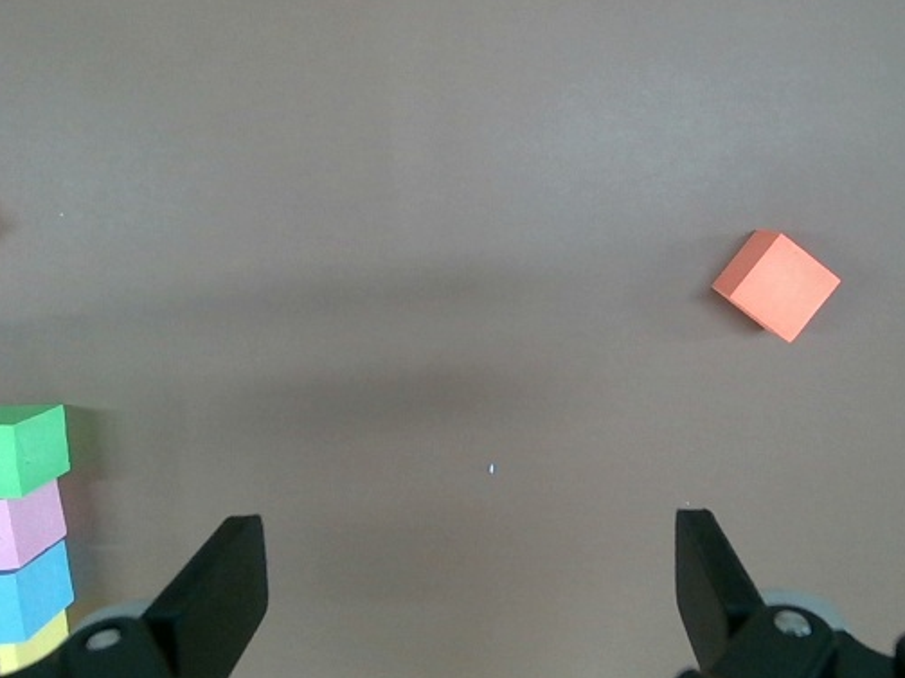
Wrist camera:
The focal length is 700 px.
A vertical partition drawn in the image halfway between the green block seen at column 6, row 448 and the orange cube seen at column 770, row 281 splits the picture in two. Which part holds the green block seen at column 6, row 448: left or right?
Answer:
Left
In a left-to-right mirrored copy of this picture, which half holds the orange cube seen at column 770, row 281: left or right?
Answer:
Left
